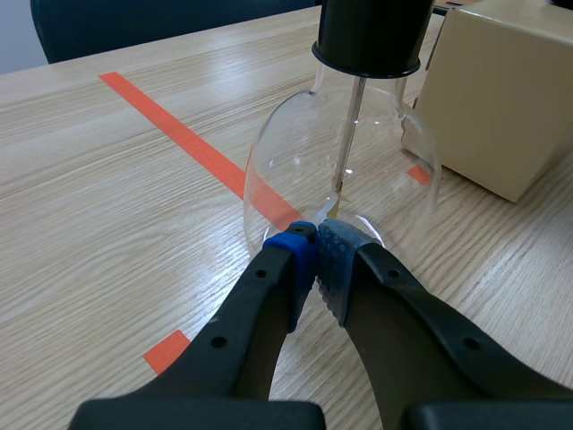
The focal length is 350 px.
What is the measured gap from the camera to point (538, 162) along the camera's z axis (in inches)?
8.87

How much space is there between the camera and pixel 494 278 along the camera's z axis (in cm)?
20.4

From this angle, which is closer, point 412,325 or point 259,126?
point 412,325

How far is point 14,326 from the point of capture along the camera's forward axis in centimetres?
17.2

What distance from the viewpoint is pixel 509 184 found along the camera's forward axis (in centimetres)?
24.5

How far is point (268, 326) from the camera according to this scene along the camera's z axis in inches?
3.62

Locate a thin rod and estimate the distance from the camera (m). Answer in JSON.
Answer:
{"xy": [350, 133], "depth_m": 0.133}

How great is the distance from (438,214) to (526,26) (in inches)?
4.74

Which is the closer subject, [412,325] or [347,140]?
[412,325]

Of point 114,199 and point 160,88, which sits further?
point 160,88

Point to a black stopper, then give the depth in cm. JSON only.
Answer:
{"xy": [372, 35], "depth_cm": 11.3}

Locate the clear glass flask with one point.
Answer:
(340, 179)

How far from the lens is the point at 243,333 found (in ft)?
0.25

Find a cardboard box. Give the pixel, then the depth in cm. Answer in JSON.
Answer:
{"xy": [500, 98], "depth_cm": 22.4}

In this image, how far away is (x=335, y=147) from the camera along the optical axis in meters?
0.14

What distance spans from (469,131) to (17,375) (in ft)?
0.98

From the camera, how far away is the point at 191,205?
237mm

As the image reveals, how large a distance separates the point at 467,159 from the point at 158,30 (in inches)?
17.16

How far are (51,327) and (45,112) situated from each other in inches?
9.20

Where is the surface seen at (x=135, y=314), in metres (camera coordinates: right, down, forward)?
(-0.079, 0.048, 0.179)

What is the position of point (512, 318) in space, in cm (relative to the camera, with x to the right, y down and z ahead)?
(11.9, 5.2, 18.6)
